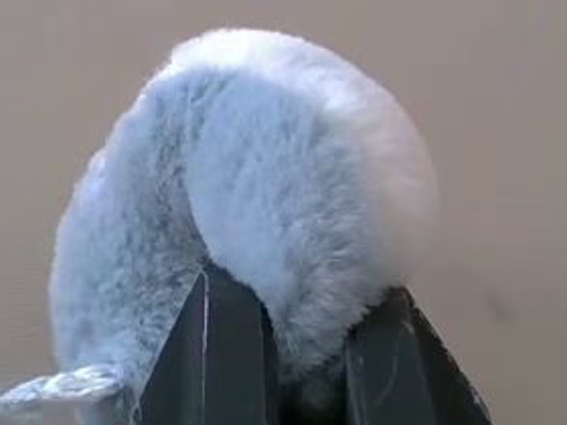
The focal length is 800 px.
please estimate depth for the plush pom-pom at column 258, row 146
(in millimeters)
It's 106 mm away.
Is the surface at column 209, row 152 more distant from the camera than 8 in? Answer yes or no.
No
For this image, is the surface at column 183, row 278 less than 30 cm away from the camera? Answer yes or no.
Yes
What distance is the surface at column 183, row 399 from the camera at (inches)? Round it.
3 in.
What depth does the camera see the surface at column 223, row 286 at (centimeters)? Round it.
Close to 10 cm.
